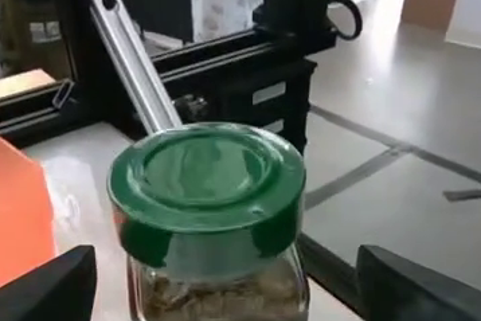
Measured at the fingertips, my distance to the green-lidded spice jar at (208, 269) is 0.8 in.
